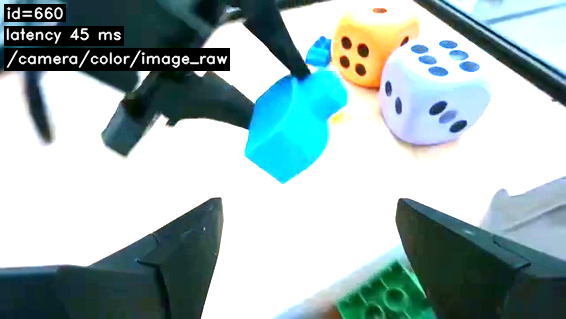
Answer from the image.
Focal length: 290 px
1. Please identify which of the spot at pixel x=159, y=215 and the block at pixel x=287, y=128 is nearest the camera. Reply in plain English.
the block at pixel x=287, y=128
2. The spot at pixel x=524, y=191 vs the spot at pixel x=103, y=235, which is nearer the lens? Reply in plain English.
Should be the spot at pixel x=524, y=191.
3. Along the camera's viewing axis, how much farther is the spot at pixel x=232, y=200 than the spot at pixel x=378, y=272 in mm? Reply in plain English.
Roughly 107mm farther from the camera.
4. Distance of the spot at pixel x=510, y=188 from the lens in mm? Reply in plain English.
I'd say 258mm.
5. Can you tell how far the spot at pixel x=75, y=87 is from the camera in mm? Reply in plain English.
The depth is 423mm.
